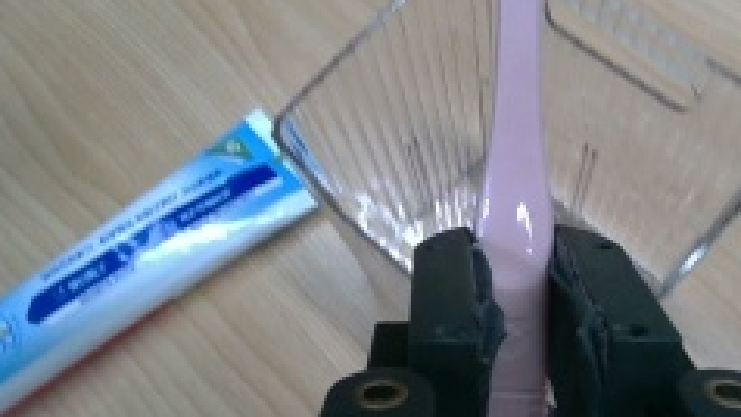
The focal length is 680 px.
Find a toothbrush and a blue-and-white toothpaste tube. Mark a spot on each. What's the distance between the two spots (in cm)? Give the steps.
Toothbrush: at (515, 219), depth ~ 9.5 cm
Blue-and-white toothpaste tube: at (231, 197), depth ~ 28.3 cm
Offset in the image plane ~ 10.2 cm
Depth offset = 28.3 - 9.5 = 18.8 cm
Total distance = sqrt(offset in the image plane**2 + depth offset**2) = sqrt(10.2**2 + 18.8**2) = 21.4 cm
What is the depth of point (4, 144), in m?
0.33
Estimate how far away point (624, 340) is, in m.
0.07
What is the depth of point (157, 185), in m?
0.31
